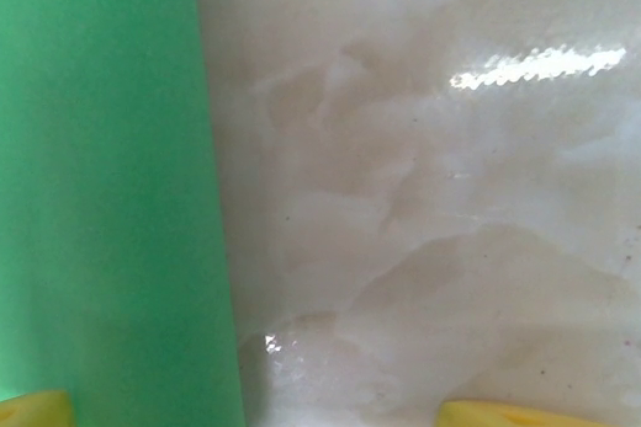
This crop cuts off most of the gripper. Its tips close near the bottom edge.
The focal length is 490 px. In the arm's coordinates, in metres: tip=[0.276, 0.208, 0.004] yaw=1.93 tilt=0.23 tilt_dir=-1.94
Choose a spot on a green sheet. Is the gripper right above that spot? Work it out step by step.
Green sheet: pixel (43, 240)
Spot straight below the gripper: (262, 412)
Gap right in the image ~ -0.037 m
Gap up in the image ~ 0.036 m
Image right, in the arm's axes = (cos(yaw), sin(yaw)) = (cos(1.93), sin(1.93)) = (-0.352, 0.936)
Image up, in the arm's axes = (-sin(yaw), cos(yaw)) = (-0.936, -0.352)
Move = gap right * image right + gap up * image up = -0.037 * (-0.352, 0.936) + 0.036 * (-0.936, -0.352) = (-0.021, -0.047) m
New position = tip + move = (0.276, 0.208) + (-0.021, -0.047) = (0.255, 0.161) m
Length of the move = sqrt((-0.021)**2 + (-0.047)**2) = 0.051 m
Lined up (within 0.02 m)? 0.051 >= 0.02, so no
